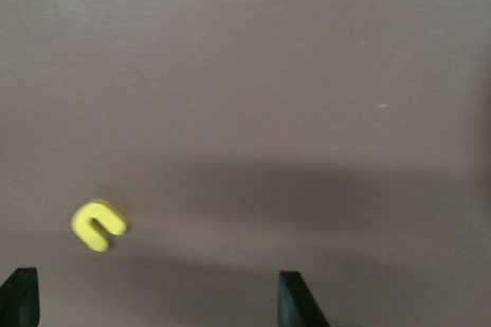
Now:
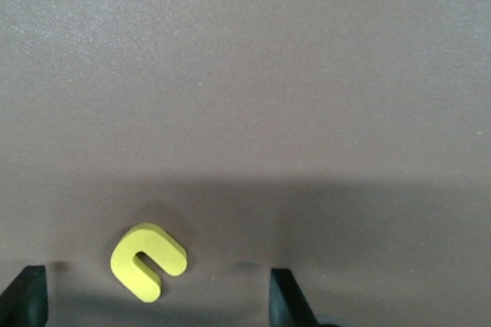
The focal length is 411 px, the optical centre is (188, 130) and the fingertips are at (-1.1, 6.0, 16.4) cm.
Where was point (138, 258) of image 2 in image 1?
[92, 222]
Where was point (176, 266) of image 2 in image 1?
[117, 228]
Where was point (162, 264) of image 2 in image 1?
[110, 227]
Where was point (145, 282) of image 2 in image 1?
[97, 238]
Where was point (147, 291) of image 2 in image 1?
[98, 244]
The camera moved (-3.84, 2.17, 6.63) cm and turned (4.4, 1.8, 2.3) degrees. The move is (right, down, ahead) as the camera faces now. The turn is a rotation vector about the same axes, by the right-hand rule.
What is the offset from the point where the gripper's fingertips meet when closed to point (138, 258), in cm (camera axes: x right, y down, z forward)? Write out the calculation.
Match in image 1: (92, 222)
Lens distortion: small
With the camera's turn undone = (92, 222) rotated by (-4.4, -1.8, -2.3) degrees = (81, 261)
Shift in x = 81 - 138 = -57 px
Pixels from centre = 81 - 188 = -107 px
Depth = (focal length * move right - pixels from centre * move ahead) / shift = (411 * (-3.84) - (-107) * 6.63) / (-57) = (-1578.24 - (-709.41)) / (-57) = -868.83 / (-57) = 15.2 cm
Right of the camera = (x - centre x) * depth / focal length = (138 - 188) * 15.2 / 411 = -1.8 cm
Down from the camera = (y - centre y) * depth / focal length = (258 - 130) * 15.2 / 411 = 4.7 cm
Offset = (right, down, depth) - fingertips = (-1.8, 4.7, 15.2) - (-1.1, 6.0, 16.4) = (-0.7, -1.3, -1.2) cm
Between the fingers? maybe
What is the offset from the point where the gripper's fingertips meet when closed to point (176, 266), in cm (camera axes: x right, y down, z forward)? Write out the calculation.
Match in image 1: (117, 228)
Lens distortion: small
With the camera's turn undone = (117, 228) rotated by (-4.4, -1.8, -2.3) degrees = (107, 266)
Shift in x = 107 - 176 = -69 px
Pixels from centre = 107 - 188 = -81 px
Depth = (focal length * move right - pixels from centre * move ahead) / shift = (411 * (-3.84) - (-81) * 6.63) / (-69) = (-1578.24 - (-537.03)) / (-69) = -1041.21 / (-69) = 15.1 cm
Right of the camera = (x - centre x) * depth / focal length = (176 - 188) * 15.1 / 411 = -0.4 cm
Down from the camera = (y - centre y) * depth / focal length = (266 - 130) * 15.1 / 411 = 5.0 cm
Offset = (right, down, depth) - fingertips = (-0.4, 5.0, 15.1) - (-1.1, 6.0, 16.4) = (0.7, -1.0, -1.3) cm
Between the fingers? maybe
